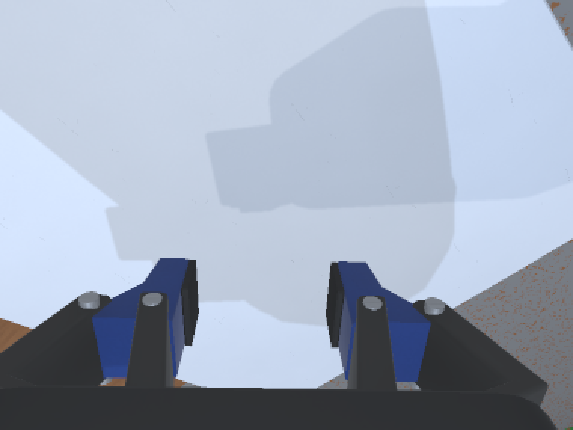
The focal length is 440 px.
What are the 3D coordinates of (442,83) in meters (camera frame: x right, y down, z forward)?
(0.050, -0.042, 0.143)

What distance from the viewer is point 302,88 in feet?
0.45

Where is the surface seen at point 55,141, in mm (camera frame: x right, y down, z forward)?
(-74, -23, 138)

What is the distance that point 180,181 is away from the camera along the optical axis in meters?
0.15

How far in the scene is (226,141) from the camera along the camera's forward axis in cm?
14.7

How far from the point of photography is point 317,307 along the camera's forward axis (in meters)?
0.21

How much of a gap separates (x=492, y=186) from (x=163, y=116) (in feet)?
0.42

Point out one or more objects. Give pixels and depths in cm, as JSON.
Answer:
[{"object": "box", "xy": [239, 121], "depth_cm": 14.3}]

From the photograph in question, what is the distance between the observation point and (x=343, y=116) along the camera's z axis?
14.7 centimetres

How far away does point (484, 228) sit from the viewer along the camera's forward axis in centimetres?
19.3

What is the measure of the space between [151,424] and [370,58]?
115 millimetres

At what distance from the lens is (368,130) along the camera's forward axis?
0.15 metres

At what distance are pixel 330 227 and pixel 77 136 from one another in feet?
0.32

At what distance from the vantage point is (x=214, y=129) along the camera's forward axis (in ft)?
0.47
